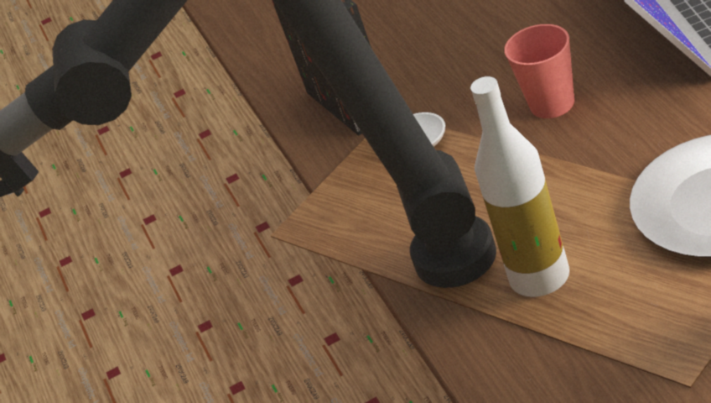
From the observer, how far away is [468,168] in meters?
2.166

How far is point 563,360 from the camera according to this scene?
1861 mm

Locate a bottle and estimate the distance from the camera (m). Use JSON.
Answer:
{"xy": [516, 199], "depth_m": 1.846}

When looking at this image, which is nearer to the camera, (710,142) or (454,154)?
(710,142)

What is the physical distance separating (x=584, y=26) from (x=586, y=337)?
0.626m

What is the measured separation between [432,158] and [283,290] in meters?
1.478

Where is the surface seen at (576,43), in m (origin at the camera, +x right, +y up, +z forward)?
(0.320, 0.229, 2.312)

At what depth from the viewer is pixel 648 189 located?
201.4 cm

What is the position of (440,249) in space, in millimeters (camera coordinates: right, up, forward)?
(106, -60, 1986)

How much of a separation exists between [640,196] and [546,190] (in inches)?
7.41

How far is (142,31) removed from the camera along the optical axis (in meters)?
1.700

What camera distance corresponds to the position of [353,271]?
10.921ft

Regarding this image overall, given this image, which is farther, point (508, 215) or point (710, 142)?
point (710, 142)

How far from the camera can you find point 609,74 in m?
2.236

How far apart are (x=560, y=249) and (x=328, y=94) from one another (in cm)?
52.5

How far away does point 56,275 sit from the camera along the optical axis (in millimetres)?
3600

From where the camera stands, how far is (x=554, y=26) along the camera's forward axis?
217.7 cm

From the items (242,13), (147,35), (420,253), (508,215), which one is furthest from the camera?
(242,13)
